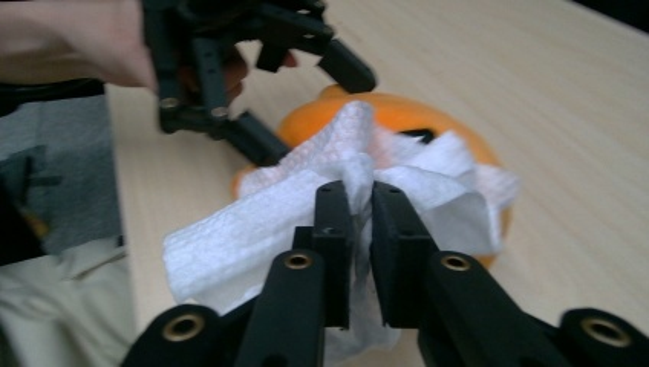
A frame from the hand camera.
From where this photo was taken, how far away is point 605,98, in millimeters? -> 326
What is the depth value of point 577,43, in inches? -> 15.5
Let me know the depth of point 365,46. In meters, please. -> 0.396
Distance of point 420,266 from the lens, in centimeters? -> 7.2
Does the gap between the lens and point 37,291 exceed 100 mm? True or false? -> true
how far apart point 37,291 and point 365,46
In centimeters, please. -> 42.3
